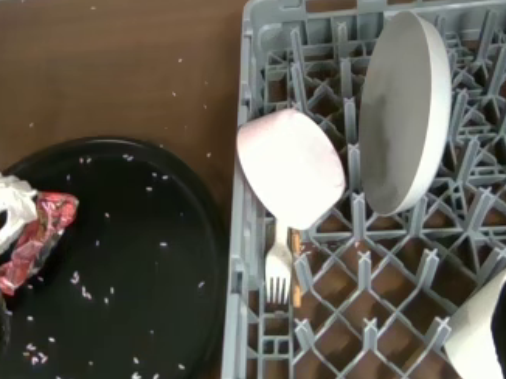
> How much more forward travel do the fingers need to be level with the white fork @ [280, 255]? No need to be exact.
32 cm
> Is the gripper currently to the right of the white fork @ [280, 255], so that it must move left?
nope
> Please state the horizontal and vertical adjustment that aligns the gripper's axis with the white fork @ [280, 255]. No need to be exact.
4 cm right, 26 cm down
